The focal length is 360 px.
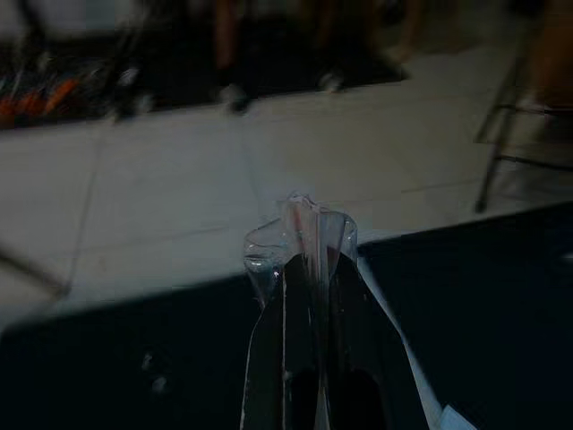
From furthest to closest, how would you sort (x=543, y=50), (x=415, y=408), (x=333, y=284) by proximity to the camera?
1. (x=543, y=50)
2. (x=333, y=284)
3. (x=415, y=408)

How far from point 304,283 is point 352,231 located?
3.1 cm

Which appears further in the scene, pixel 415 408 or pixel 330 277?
pixel 330 277

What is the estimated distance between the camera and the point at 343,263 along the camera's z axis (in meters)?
0.093

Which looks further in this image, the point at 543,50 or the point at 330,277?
the point at 543,50

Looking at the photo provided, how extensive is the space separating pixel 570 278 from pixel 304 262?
1.135m

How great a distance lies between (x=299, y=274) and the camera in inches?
3.49

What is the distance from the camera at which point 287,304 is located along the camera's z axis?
0.262 feet

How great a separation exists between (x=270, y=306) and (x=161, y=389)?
0.842 m

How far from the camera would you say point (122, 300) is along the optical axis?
3.046 ft

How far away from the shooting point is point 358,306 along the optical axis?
0.078 m

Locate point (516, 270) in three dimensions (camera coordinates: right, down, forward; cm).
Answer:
(60.9, 16.0, 95.7)

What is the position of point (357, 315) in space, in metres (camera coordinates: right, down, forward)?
(0.015, 0.022, 0.076)

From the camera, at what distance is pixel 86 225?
1129 mm

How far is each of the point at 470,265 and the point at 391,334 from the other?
1.018 meters

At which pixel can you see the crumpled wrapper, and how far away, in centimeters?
[300, 235], 10.6 centimeters

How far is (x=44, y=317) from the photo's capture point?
0.917m

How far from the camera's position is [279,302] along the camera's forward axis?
0.262ft
